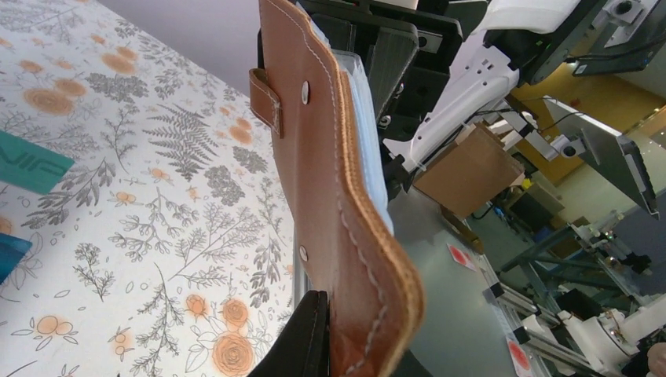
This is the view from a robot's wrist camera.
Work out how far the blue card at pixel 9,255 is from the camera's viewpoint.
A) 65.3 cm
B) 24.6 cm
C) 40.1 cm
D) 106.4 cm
B) 24.6 cm
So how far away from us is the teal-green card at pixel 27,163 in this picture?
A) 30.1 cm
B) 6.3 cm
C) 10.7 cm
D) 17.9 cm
A) 30.1 cm
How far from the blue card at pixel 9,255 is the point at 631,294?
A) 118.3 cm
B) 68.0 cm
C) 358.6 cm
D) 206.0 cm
C) 358.6 cm
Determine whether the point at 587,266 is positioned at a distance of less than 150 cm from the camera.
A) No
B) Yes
A) No
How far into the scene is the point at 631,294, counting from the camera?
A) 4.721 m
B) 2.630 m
B) 2.630 m
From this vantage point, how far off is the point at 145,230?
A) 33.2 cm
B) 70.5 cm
A) 33.2 cm
